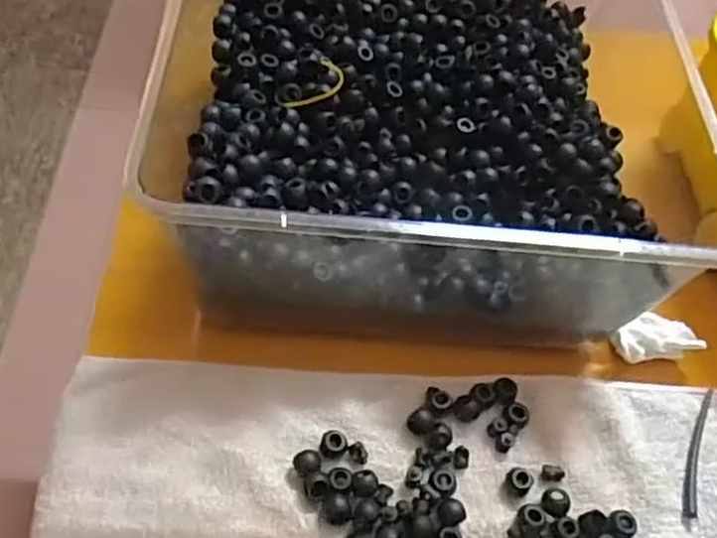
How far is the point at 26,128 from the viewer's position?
1176mm

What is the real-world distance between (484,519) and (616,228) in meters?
0.183

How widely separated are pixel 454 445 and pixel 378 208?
0.488 ft

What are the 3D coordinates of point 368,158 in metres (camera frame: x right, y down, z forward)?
(0.007, -0.073, 0.474)

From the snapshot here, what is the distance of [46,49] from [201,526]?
1.166m

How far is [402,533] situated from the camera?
0.373 meters

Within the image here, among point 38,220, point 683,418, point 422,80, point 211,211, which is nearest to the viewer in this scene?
point 211,211

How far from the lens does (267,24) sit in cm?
47.6

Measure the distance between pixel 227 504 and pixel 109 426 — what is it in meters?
0.079

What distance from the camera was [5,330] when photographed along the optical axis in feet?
3.201

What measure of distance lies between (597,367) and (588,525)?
0.358ft

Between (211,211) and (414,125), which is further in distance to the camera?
(414,125)

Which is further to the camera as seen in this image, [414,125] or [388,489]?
[414,125]

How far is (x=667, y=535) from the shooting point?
0.396 m

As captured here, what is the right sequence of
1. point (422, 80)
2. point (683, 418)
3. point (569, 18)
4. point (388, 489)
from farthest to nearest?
point (569, 18) → point (422, 80) → point (683, 418) → point (388, 489)

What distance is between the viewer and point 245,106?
44.5 cm

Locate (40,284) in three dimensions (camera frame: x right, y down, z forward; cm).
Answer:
(-45.1, 2.2, 101.3)

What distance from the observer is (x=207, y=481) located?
385 millimetres

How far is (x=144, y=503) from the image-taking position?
0.376 meters

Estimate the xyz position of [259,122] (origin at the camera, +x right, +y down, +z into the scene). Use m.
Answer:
(-0.060, -0.090, 0.437)

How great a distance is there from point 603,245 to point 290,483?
0.673 feet

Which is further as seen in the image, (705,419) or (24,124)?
(24,124)

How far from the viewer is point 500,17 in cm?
51.1
